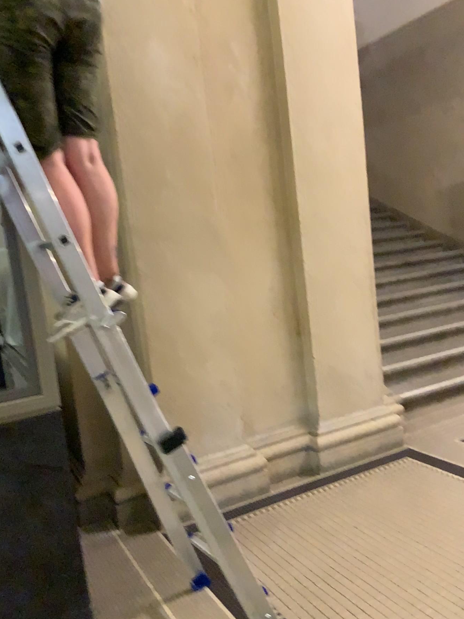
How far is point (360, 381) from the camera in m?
3.79

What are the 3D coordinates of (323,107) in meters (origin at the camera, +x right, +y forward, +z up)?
(0.58, 3.52, 1.27)

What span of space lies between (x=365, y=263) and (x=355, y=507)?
1594mm

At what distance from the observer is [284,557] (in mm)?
2603

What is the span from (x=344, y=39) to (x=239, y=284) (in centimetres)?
171

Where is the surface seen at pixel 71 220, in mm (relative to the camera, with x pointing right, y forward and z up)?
(-495, 1735, 272)

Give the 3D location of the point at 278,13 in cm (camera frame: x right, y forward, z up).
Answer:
(28, 336, 177)

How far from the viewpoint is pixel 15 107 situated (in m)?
1.61

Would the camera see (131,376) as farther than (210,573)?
No

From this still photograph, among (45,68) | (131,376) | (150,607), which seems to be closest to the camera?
(45,68)

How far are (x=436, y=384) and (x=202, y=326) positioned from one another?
2.51 m

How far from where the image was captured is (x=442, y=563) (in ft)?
7.98

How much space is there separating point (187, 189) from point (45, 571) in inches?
78.9

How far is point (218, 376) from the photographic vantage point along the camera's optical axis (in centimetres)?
333

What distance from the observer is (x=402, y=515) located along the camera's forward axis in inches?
113

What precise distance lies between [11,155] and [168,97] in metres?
1.51

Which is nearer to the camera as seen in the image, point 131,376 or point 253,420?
point 131,376

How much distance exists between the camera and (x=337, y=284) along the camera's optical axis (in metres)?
3.64

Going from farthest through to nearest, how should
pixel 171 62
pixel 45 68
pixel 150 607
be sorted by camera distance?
pixel 171 62 → pixel 150 607 → pixel 45 68

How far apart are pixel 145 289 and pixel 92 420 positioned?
0.87m

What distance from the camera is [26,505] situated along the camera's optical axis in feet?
7.19

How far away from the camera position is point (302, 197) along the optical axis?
3.48 metres

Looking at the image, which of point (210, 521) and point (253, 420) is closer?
point (210, 521)
